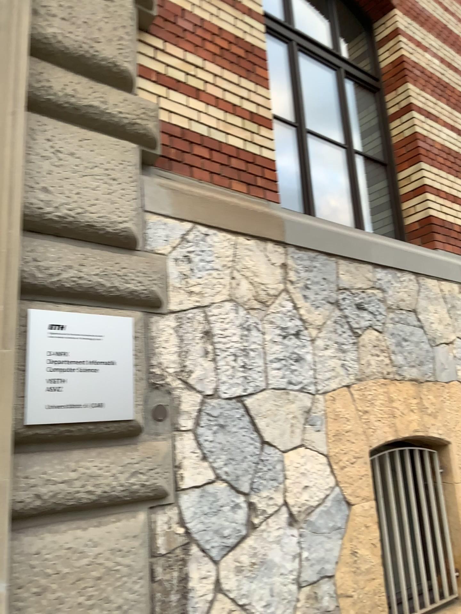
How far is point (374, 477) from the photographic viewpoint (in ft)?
9.83

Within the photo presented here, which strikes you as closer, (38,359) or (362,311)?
(38,359)

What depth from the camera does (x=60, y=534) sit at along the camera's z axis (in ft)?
5.58

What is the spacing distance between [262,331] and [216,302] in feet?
1.01

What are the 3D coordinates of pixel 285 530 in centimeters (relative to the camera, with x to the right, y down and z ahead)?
(27, 108, 240)

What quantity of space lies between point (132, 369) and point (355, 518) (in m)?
1.54

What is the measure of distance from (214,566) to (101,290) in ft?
4.05

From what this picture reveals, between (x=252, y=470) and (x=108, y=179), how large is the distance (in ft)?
4.76

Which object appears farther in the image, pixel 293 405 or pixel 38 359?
pixel 293 405

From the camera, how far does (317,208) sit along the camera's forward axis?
3951 mm

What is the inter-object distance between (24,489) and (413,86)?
14.8 feet

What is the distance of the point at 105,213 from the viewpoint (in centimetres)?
210

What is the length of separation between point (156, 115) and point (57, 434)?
5.05 feet

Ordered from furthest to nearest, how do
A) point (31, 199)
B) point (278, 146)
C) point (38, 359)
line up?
1. point (278, 146)
2. point (31, 199)
3. point (38, 359)

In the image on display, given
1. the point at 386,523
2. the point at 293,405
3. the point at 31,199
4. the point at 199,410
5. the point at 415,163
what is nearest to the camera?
the point at 31,199

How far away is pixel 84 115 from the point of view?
217 cm

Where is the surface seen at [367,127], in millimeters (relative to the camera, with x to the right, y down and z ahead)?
(1242, -1562, 4586)

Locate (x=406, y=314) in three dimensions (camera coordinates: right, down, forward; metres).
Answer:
(1.20, 0.09, 3.48)

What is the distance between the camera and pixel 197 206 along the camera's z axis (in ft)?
8.25

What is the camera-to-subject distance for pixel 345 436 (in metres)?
2.81

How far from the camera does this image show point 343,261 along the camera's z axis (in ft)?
10.4

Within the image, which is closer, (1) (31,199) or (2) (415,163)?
(1) (31,199)

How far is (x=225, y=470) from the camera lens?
2.27 m
